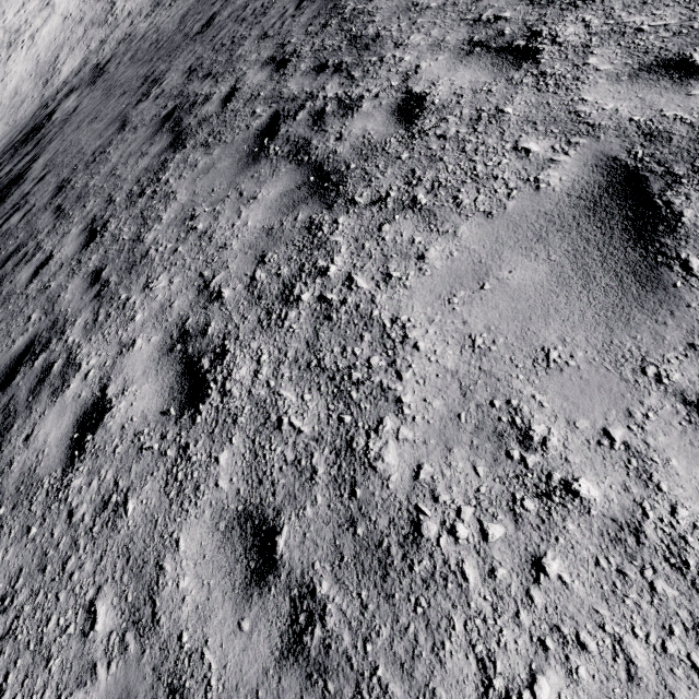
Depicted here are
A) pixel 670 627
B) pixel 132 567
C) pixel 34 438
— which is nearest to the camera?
pixel 670 627

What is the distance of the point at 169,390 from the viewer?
273 centimetres

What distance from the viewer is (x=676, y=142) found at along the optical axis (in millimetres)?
2146

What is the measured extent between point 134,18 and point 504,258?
106 feet

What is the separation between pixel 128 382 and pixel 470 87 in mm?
4054

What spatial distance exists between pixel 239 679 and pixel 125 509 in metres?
1.30

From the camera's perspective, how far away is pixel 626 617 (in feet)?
4.17

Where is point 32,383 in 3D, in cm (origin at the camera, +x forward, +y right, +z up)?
(357, -324, -35)

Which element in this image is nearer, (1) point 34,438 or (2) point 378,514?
(2) point 378,514

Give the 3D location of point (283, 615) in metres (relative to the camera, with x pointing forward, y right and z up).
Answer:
(1.64, -0.31, -1.25)

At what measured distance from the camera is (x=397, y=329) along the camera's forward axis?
2.21 m

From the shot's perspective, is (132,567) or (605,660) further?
(132,567)

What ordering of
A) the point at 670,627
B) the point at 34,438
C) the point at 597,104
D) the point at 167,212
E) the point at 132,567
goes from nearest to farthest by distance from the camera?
the point at 670,627 → the point at 132,567 → the point at 597,104 → the point at 34,438 → the point at 167,212

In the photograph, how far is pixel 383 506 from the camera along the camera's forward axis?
5.65ft

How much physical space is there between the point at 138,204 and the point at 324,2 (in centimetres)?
533

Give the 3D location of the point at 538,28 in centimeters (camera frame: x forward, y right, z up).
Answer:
(332, 180, 304)

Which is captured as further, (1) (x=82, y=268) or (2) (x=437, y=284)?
(1) (x=82, y=268)

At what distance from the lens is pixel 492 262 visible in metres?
2.20

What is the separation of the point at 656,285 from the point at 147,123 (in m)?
9.33

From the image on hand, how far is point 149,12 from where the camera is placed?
21.3 meters

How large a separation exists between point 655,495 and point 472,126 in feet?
9.60

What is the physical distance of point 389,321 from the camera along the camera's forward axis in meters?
2.27

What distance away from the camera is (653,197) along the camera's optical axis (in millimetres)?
2020
